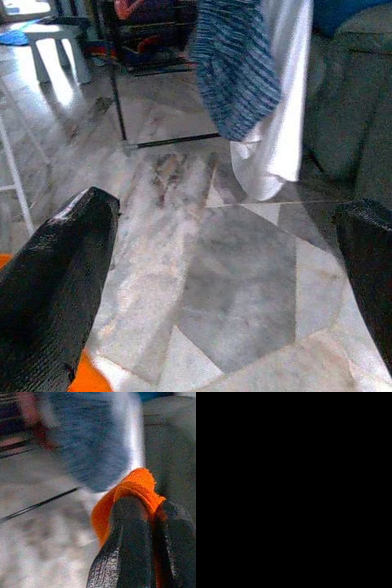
Which of pixel [173, 434] and the orange cloth at [138, 482] is at the greater distance from the camera? Return JSON.
=> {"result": "pixel [173, 434]"}
need distance pixel [173, 434] to the orange cloth at [138, 482]
(Unit: centimetres) Return JSON.
=> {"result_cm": 94.4}
Give the depth of pixel [174, 429] relative to the camera. (Unit: centimetres) Return JSON.
=> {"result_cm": 95.0}
closest to cam between pixel [49, 587] and pixel [103, 558]? Return JSON.
=> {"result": "pixel [103, 558]"}
Is pixel [178, 546] nearer the camera than pixel [71, 556] is? Return JSON.
=> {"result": true}
Pixel [40, 563] — depth, in centimetres? Return JSON.
=> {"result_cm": 104.5}
Work out how far pixel [178, 546] is from pixel [40, 563]. (Unit: centimetres) Return JSON.
=> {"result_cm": 105.3}
